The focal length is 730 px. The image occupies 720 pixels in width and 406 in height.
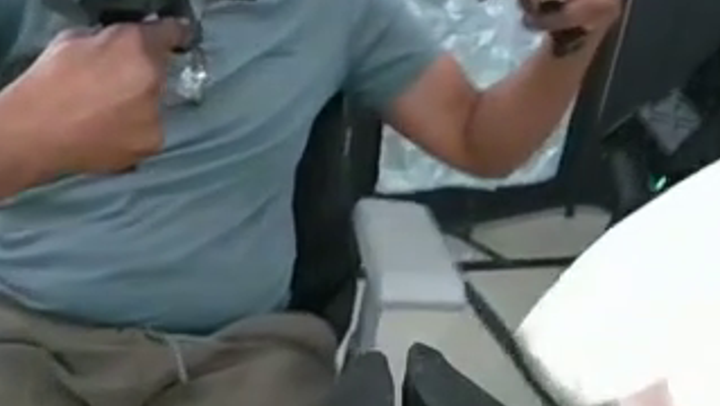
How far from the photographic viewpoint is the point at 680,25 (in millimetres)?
2744

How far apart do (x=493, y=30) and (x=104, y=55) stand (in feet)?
6.736

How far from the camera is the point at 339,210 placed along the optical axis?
99.4cm

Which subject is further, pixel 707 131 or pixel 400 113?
pixel 400 113

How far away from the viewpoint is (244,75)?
30.52 inches

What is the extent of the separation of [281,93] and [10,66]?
269mm

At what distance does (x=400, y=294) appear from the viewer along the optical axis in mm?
752

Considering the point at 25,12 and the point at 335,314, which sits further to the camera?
the point at 335,314

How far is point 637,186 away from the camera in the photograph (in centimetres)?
57.6

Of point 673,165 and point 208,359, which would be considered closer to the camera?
point 673,165

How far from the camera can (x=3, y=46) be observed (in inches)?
26.48

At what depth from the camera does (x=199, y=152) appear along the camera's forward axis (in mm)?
754

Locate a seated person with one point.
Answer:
[163, 138]

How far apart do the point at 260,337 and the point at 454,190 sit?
2.042 m

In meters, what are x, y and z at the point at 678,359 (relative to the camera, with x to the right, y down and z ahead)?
(0.056, 0.028, 0.128)

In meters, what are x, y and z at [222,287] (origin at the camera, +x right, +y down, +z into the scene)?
(-0.148, 0.091, 0.778)

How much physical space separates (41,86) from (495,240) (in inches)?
100.75

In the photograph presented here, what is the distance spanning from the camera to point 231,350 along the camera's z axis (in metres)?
0.745
